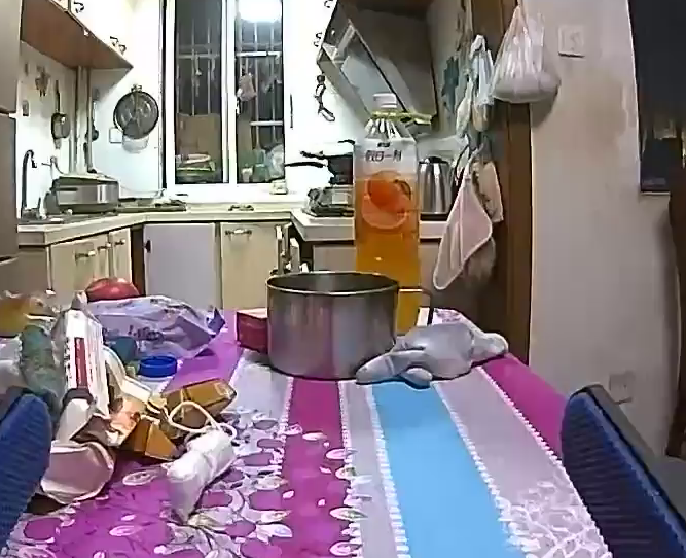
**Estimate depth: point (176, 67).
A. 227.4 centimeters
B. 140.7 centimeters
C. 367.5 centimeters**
C

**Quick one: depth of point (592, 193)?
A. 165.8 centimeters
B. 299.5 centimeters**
A

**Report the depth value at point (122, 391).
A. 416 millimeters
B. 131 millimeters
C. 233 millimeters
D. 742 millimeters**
A

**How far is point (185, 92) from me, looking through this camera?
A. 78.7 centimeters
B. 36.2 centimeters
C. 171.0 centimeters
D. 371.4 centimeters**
D

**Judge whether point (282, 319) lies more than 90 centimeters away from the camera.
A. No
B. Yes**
A

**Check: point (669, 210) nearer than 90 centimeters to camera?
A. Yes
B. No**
B

